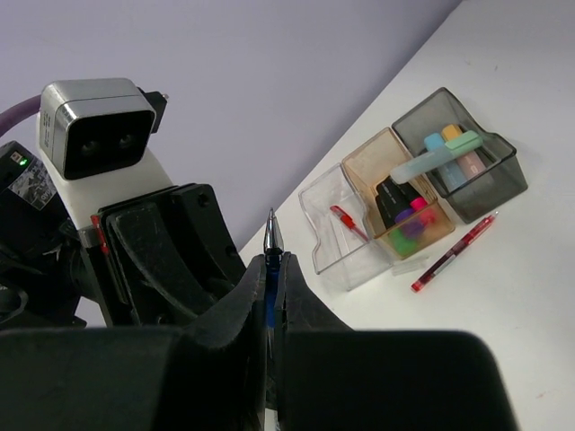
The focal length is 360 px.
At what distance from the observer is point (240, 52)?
55.1 centimetres

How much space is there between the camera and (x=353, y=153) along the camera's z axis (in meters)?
0.495

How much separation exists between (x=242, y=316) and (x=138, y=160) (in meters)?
0.136

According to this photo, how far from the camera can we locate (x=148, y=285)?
6.88 inches

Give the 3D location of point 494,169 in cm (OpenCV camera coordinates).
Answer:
(19.7, -4.7, 33.8)

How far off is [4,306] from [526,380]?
0.391 m

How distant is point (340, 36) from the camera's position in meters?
0.596

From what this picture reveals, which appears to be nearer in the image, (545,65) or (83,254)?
(83,254)

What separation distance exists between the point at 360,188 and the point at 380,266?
11.4 centimetres

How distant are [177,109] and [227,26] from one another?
0.481ft

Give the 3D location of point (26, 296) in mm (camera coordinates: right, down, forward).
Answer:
(-175, 52, 234)

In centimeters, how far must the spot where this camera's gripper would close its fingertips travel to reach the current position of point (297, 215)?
46.9

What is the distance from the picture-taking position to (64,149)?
15.2cm

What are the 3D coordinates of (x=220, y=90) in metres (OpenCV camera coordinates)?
(-0.110, -0.205, 0.567)

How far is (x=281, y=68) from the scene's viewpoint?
0.585 meters

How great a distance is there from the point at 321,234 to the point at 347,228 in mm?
46

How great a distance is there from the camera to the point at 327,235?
1.766 ft

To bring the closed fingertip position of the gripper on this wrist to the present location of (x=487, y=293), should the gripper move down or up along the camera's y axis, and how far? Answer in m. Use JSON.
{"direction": "down", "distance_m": 0.054}

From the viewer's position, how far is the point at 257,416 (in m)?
0.073

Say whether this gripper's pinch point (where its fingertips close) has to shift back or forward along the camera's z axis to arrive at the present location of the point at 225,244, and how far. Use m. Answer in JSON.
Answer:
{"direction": "forward", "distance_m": 0.048}

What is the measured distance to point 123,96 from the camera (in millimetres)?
163

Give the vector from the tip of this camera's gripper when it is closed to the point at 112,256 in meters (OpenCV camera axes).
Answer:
(-0.080, -0.001, 0.022)

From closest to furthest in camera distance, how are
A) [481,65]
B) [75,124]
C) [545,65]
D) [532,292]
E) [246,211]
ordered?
[75,124]
[532,292]
[545,65]
[481,65]
[246,211]

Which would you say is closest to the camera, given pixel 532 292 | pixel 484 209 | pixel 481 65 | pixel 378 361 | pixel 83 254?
pixel 378 361

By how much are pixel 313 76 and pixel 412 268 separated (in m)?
0.376

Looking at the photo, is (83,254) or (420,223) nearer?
(83,254)

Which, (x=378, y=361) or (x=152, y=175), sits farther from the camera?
(x=152, y=175)
